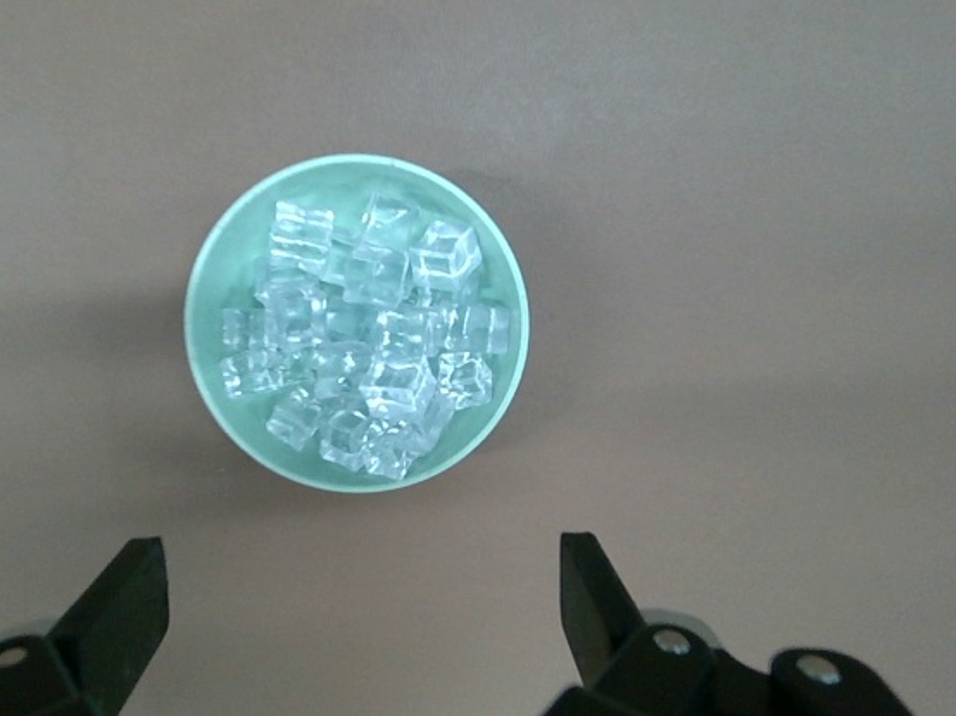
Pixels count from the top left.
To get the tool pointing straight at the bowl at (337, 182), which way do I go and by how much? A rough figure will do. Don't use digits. two centimetres to the left and ten centimetres up
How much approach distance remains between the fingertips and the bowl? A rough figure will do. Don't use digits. eleven centimetres
